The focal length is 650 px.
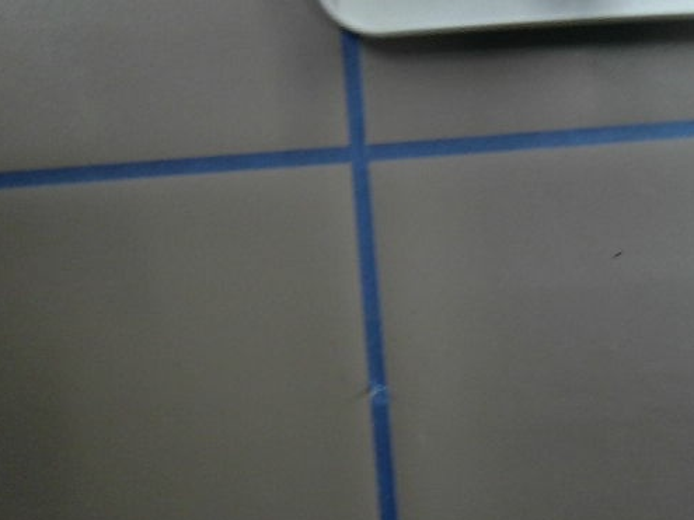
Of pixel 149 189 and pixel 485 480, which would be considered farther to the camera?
pixel 149 189

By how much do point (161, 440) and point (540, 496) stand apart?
210 mm

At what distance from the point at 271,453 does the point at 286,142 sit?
0.569 ft

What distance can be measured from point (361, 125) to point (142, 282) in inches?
5.96

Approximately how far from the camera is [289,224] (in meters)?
0.367

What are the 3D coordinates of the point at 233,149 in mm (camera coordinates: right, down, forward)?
(-64, -62, 372)

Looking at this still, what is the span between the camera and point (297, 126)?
1.213ft

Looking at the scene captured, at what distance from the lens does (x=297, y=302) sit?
1.193 ft

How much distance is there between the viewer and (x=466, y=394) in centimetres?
35.2

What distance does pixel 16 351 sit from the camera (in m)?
0.377

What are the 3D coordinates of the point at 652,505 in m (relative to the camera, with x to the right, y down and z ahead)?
(0.164, 0.131, 0.340)

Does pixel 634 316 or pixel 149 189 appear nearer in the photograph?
pixel 634 316

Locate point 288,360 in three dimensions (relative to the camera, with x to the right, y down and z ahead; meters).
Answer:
(-0.033, 0.056, 0.362)

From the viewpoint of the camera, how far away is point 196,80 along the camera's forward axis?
0.377 metres

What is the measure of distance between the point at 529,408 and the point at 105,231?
0.839 ft

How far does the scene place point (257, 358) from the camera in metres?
0.364

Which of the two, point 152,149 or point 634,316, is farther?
point 152,149

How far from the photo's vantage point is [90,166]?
379 mm

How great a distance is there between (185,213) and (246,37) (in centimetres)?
10.6

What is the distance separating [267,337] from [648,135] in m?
0.238

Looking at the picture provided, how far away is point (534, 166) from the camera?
35.6cm
